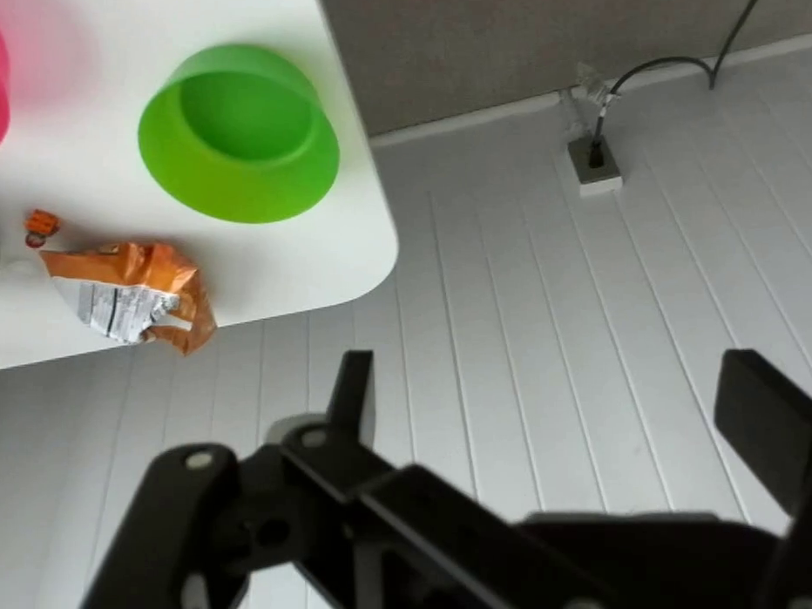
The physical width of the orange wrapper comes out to 8.1 cm.
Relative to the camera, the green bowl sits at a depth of 43.2 cm.
